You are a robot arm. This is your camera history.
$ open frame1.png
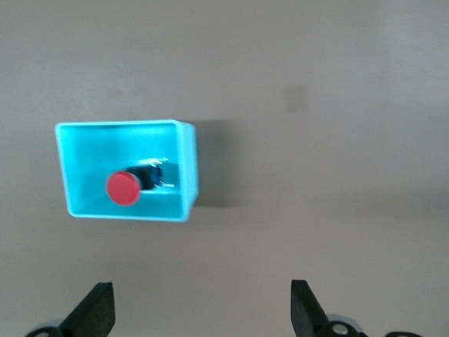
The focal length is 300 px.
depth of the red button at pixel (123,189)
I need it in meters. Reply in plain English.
It's about 0.316 metres away.

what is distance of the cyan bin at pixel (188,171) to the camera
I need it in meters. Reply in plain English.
Around 0.334 metres.

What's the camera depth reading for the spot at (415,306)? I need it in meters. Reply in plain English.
I'd say 0.368 metres.

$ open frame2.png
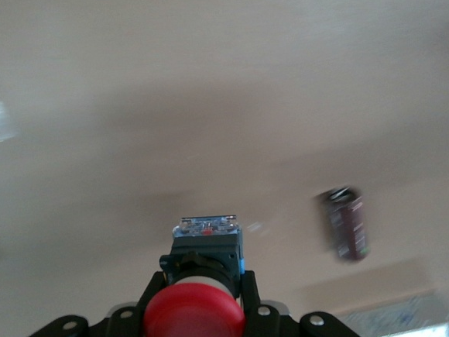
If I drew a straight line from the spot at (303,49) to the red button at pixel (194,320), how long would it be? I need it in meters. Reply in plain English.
0.208 metres or so.

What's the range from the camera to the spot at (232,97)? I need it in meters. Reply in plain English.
That's 0.246 metres.

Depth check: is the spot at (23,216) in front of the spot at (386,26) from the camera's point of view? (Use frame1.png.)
no

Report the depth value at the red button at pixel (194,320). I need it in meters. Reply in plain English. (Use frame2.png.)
That's 0.104 metres.

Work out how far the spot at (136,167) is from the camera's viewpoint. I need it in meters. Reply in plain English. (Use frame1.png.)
About 0.356 metres.

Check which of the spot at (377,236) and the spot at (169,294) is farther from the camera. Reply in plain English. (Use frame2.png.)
That's the spot at (377,236).

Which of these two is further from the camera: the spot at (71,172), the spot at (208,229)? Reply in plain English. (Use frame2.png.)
It's the spot at (71,172).

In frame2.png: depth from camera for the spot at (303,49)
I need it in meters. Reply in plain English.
That's 0.234 metres.

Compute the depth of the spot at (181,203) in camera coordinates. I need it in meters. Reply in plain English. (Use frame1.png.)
That's 0.362 metres.

